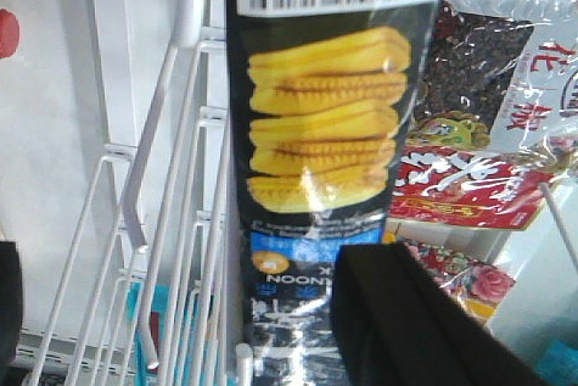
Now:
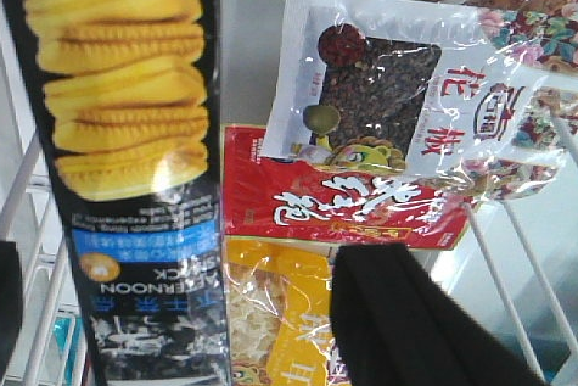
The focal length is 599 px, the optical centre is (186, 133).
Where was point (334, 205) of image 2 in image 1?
[408, 180]
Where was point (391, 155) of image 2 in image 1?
[475, 129]
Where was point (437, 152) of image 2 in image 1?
[522, 128]
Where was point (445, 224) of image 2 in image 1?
[520, 204]
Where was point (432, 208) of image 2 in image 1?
[508, 187]
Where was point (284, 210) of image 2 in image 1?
hidden
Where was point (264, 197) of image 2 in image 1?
hidden
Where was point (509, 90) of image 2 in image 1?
out of view
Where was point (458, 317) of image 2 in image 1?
on the gripper
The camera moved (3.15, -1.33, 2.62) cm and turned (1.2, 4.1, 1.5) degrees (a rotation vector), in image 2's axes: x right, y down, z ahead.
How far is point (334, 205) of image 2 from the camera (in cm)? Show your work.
Match in image 1: (408, 180)
Lens distortion: small
With the camera's turn undone = (408, 180) rotated by (-1.2, -4.1, -1.5) degrees = (362, 186)
Parallax in x = 362 - 334 = 28 px
Pixels from centre = 362 - 186 = 176 px
Depth = (focal length * move right - pixels from centre * move ahead) / parallax = (599 * 3.15 - 176 * 2.62) / 28 = (1886.85 - 461.12) / 28 = 1425.73 / 28 = 50.9 cm
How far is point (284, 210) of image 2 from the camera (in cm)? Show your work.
Match in image 1: hidden, so can't triangulate
Estimated depth ~ 52.8 cm
